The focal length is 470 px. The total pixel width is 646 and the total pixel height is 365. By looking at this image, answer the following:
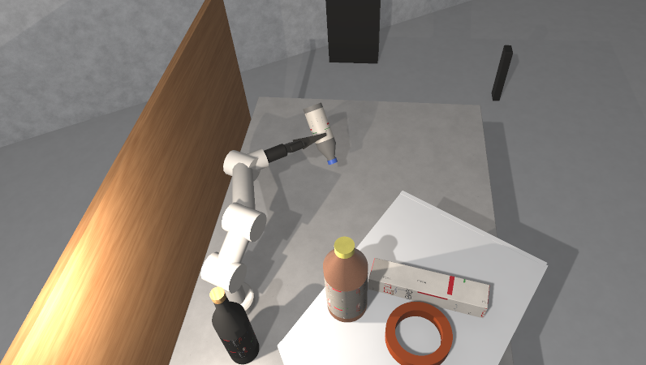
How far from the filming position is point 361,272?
2.333 ft

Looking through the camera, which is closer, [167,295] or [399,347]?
[399,347]

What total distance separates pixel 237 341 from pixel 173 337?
356mm

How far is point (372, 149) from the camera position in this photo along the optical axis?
1617 millimetres

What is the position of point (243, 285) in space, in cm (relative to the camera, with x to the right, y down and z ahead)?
(-21.3, 27.6, 127.2)

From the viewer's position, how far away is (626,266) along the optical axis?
2090 mm

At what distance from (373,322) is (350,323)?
0.127 feet

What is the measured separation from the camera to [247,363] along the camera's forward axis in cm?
117.0

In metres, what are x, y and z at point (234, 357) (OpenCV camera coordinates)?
(-0.214, 0.421, 1.139)

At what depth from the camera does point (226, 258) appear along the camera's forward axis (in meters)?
1.127

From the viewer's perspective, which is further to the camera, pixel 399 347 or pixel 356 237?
pixel 356 237

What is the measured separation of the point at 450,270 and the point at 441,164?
0.746 m

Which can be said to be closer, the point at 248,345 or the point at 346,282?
the point at 346,282

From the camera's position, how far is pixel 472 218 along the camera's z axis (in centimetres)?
140.8

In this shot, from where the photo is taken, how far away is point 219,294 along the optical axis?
963 millimetres

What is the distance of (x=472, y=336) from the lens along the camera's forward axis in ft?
2.557

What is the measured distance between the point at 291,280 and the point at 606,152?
6.762 ft

